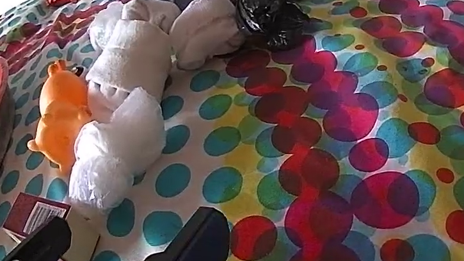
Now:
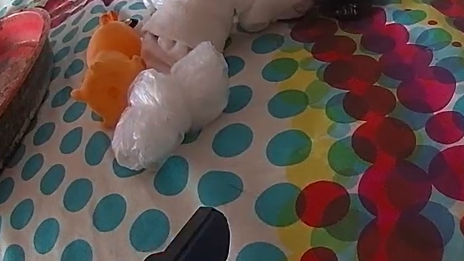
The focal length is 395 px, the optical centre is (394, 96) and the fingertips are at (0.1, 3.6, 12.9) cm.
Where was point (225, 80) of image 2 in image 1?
[161, 122]
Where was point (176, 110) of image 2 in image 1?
[121, 155]
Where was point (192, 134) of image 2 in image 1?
[138, 176]
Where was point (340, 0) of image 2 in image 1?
[269, 32]
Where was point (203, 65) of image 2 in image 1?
[139, 110]
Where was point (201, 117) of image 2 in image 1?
[143, 160]
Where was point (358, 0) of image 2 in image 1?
[286, 31]
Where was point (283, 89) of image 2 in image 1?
[217, 126]
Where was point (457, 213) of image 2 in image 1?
[377, 241]
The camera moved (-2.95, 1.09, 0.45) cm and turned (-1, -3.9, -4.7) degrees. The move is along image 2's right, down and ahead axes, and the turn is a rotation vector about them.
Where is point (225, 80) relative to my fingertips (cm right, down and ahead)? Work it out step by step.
Same point in image 1: (161, 122)
Lens distortion: too large to triangulate
Estimated depth ≈ 21.1 cm
Right of the camera ≈ -9.7 cm
Down from the camera ≈ -0.9 cm
From the fingertips = (right, down, depth) - fingertips = (-9.7, -0.9, 21.1) - (0.1, 3.6, 12.9) = (-9.8, -4.5, 8.2) cm
Between the fingers? no
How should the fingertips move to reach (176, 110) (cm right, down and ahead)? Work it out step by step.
Same point in image 1: (121, 155)
Lens distortion: too large to triangulate
Estimated depth ≈ 18.4 cm
Right of the camera ≈ -11.4 cm
Down from the camera ≈ 0.7 cm
From the fingertips = (right, down, depth) - fingertips = (-11.4, 0.7, 18.4) - (0.1, 3.6, 12.9) = (-11.5, -2.9, 5.5) cm
Between the fingers? no
